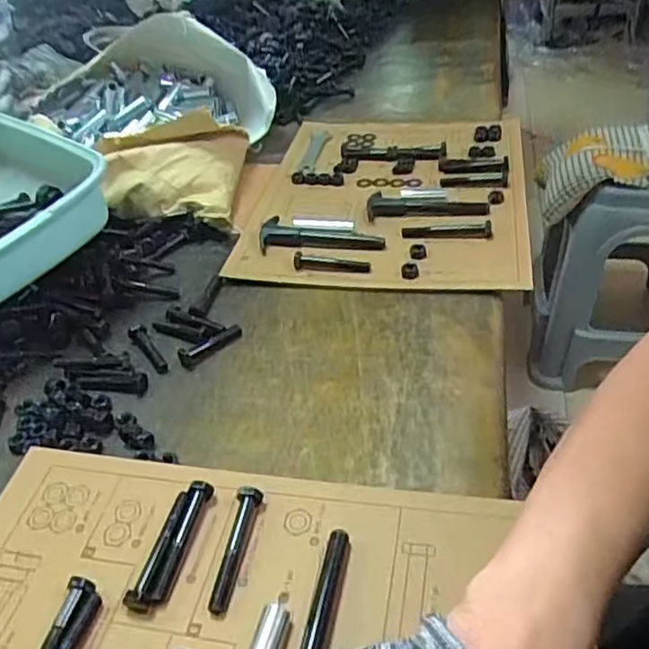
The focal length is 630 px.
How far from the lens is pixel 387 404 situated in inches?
19.06

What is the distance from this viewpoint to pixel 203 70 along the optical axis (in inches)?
34.58

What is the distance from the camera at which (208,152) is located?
2.484ft

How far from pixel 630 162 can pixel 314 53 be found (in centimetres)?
70.7

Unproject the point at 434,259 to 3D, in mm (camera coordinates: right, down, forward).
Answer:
(108, -64, 622)

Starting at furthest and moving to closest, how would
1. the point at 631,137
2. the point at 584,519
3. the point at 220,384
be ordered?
the point at 631,137 > the point at 220,384 > the point at 584,519

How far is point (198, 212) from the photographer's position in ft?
2.312

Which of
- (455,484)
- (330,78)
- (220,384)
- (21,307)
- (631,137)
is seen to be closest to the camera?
(455,484)

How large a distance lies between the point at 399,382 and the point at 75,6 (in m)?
1.323

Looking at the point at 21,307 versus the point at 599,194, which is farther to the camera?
the point at 599,194

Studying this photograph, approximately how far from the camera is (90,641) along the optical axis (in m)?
0.349

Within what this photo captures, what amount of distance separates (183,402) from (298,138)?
0.519 meters

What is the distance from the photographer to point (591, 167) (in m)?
1.335

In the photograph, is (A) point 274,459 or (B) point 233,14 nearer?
(A) point 274,459

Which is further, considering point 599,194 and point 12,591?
point 599,194

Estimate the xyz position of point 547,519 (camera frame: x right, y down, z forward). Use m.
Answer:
(0.097, 0.085, 0.276)

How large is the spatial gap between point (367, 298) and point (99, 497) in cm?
29.3

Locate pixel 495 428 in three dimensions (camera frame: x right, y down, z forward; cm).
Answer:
(12.3, 7.4, 45.3)

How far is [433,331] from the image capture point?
21.44 inches

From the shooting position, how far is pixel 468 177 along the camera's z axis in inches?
29.59

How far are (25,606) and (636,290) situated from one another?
1.769 m

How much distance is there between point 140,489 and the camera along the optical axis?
42.4cm

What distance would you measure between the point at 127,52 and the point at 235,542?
0.790 meters
